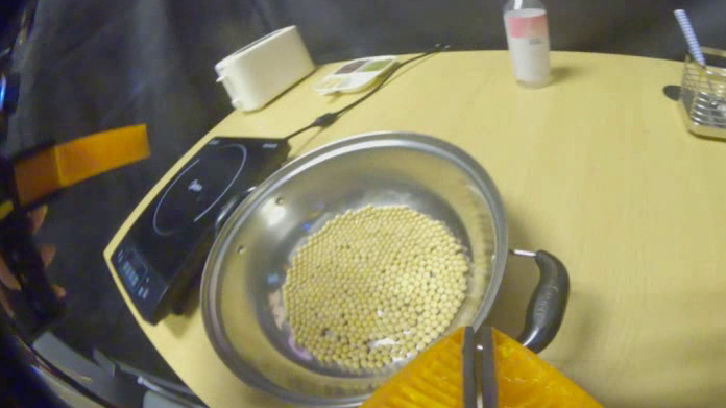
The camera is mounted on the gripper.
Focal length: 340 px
(1) From the viewpoint of this shot, is the surface at (460,358) under 6 centimeters away? (yes/no)
Solution: No.
(2) I'd like to know the distance between the surface at (693,401) and the surface at (267,120). In cm, please. Use a full sentence.
Solution: In the real scene, the surface at (693,401) and the surface at (267,120) are separated by 80.9 centimeters, point to point.
(3) How far does the surface at (693,401) lie from the point of view of this shot in cm? Use a full sentence.
Solution: The surface at (693,401) appears at a camera distance of 10.4 centimeters.
